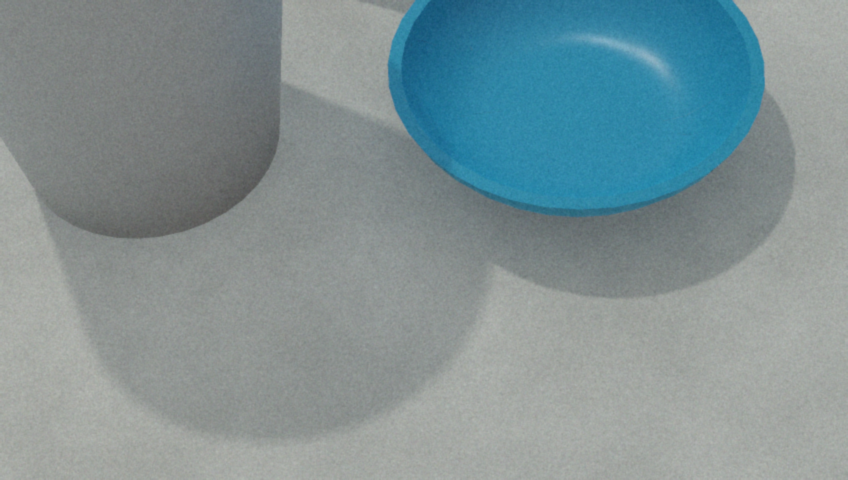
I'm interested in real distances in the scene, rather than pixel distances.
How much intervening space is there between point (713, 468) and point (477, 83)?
0.108 m

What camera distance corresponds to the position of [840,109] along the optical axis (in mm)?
337

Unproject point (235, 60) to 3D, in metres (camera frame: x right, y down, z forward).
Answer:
(-0.037, -0.035, 0.288)

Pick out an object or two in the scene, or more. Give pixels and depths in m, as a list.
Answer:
- bowl (576, 96): 0.338 m

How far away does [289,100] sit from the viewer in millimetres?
346

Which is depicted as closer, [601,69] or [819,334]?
[819,334]

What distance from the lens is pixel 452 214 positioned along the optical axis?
32.3 centimetres

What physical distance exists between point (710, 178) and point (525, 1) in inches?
2.46

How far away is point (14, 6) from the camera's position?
0.833 ft

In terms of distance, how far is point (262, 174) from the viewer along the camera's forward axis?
0.331 m

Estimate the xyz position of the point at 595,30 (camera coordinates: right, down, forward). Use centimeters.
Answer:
(4.1, -5.0, 34.9)

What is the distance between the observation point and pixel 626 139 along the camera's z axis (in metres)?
0.329

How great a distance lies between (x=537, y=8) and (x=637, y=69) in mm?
28

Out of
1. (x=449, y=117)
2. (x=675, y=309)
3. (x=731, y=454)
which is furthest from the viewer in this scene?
(x=449, y=117)

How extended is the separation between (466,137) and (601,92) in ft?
0.112

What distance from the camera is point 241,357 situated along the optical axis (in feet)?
0.992

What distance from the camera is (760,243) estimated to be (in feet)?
1.033
